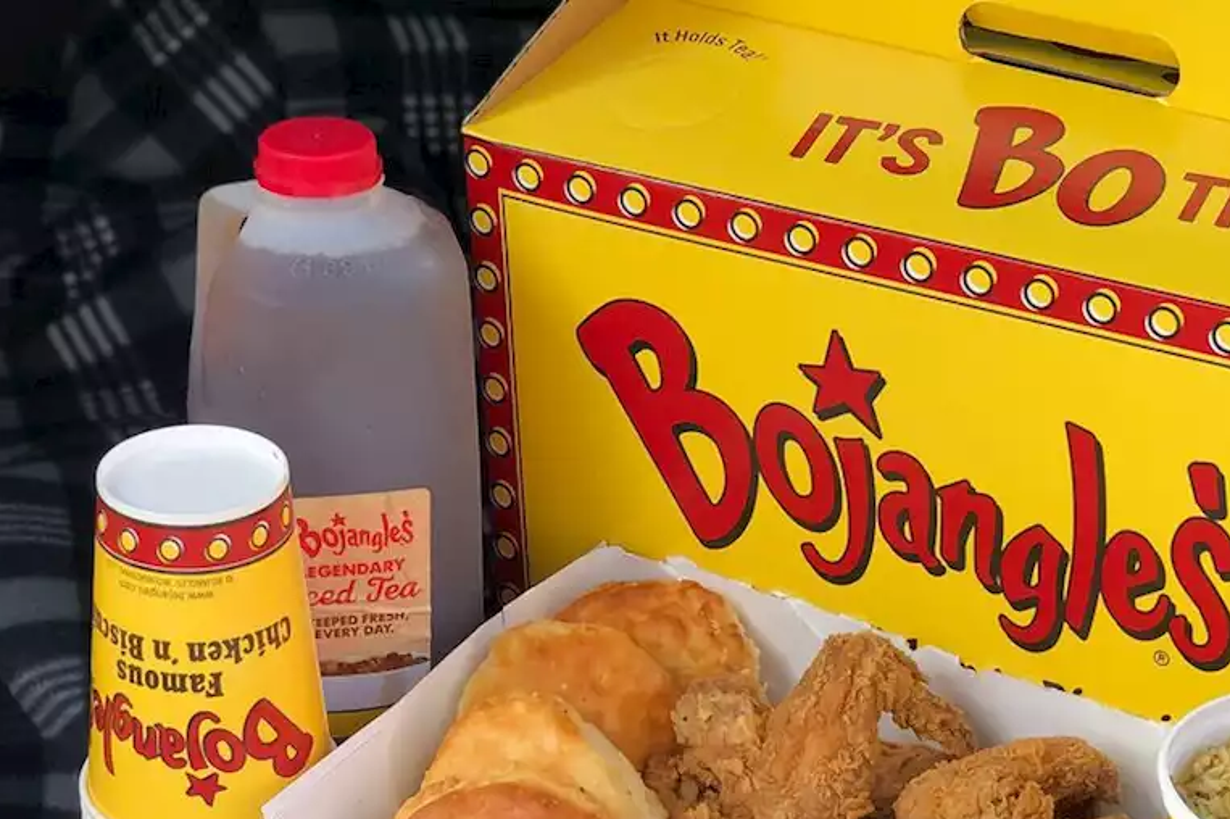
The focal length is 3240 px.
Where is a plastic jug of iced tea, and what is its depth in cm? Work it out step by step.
Location: (350, 397)
Edges: (294, 124), (405, 687)
Apparent span = sqrt((405 - 294)**2 + (687 - 124)**2) = 574 px
True span ~ 20.3 cm
Distance from the camera = focal length * true span / apparent span = 3240 * 20.3 / 574 = 114.6 cm
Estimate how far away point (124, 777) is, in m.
1.04
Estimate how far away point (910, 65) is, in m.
1.16
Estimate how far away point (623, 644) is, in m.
1.12
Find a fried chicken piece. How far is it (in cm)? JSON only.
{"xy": [843, 739], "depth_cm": 107.2}
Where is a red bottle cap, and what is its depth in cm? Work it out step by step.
Location: (316, 157)
Edges: (253, 162), (379, 157)
Apparent span = sqrt((379 - 253)**2 + (162 - 157)**2) = 126 px
True span ~ 4.3 cm
Distance from the camera = focal length * true span / apparent span = 3240 * 4.3 / 126 = 110.6 cm
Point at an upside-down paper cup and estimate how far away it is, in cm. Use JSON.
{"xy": [199, 640], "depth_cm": 101.9}
